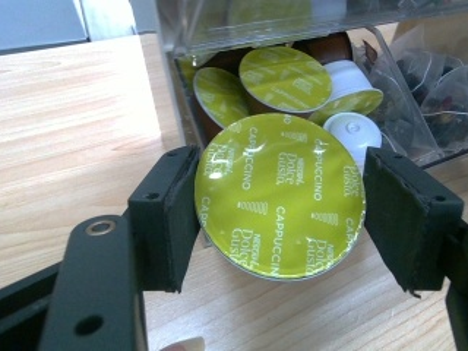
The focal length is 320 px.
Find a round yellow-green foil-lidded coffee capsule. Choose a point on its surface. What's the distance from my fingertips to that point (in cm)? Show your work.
Where the fingertips would meet: pixel (275, 161), depth ~ 10.8 cm
Round yellow-green foil-lidded coffee capsule: pixel (280, 192), depth ~ 8.6 cm
Forward = object depth - fingertip depth = 8.6 - 10.8 = -2.2 cm
Right of the fingertips ~ 0.0 cm
Down from the fingertips ~ 0.9 cm
Total distance = sqrt(forward**2 + right**2 + down**2) = sqrt((-2.2)**2 + 0.0**2 + 0.9**2) = 2.4 cm
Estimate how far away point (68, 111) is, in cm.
30.5
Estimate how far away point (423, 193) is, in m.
0.076
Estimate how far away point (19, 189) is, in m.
0.242
